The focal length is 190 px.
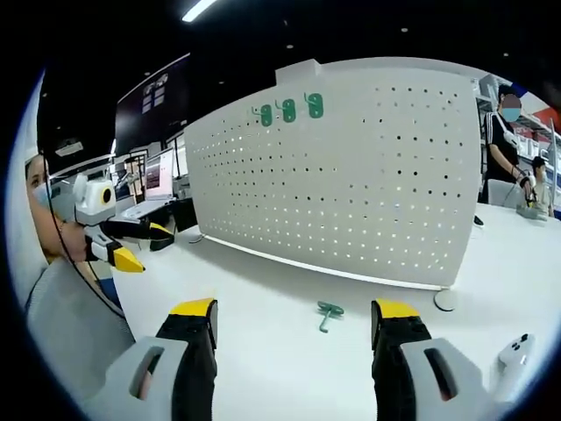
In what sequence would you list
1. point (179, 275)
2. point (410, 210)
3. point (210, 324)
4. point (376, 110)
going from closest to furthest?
point (210, 324)
point (376, 110)
point (410, 210)
point (179, 275)

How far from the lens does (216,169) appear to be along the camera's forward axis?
44.2 centimetres

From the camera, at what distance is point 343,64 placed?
204.5cm

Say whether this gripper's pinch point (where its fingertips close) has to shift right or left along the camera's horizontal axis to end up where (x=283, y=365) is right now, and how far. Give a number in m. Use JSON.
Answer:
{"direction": "left", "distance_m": 0.021}

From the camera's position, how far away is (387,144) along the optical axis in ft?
0.768

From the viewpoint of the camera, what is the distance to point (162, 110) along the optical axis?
558mm

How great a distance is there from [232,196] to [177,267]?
0.788ft

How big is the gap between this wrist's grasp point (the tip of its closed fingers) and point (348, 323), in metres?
0.167

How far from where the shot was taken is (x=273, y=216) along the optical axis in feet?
1.278

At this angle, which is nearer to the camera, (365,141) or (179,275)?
(365,141)

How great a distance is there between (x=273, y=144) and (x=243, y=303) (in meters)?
0.298

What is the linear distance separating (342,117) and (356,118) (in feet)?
0.075

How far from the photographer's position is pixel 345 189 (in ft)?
0.961

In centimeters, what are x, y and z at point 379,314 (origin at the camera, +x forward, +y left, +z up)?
(7.9, -4.7, -5.2)

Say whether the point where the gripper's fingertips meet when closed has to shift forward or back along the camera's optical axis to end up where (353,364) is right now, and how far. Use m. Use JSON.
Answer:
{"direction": "forward", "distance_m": 0.037}

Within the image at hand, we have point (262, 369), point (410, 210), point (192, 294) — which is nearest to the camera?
point (262, 369)

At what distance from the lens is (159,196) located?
0.761m

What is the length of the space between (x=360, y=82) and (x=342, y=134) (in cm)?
9.4

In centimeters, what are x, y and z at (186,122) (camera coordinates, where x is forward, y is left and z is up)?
(56.7, 40.4, 35.9)

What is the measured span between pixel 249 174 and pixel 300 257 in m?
0.209

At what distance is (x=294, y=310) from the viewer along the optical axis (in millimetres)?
275

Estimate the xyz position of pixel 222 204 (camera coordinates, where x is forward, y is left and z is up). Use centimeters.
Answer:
(47.2, 18.4, 2.8)

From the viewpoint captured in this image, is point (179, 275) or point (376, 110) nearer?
point (376, 110)

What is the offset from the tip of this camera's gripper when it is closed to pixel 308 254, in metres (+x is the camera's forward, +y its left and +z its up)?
(0.246, -0.026, -0.025)

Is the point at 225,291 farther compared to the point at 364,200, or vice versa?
the point at 225,291

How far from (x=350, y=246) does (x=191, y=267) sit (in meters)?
0.375

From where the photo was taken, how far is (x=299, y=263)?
396mm
